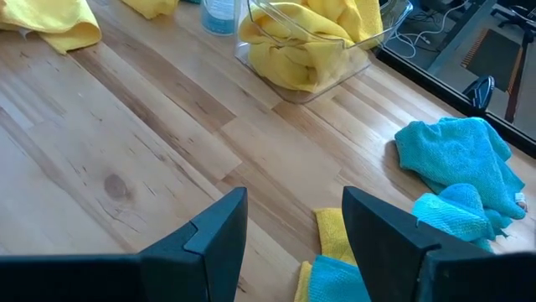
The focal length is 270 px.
You're trying to reach the yellow towel at <60, 19>. Move left or right? Answer: Left
With respect to the gripper, is the teal towel at <455, 150> located on the left or on the right? Answer: Right
How far from the camera would you say the yellow towel at <60, 19> is? Answer: 34.0 centimetres
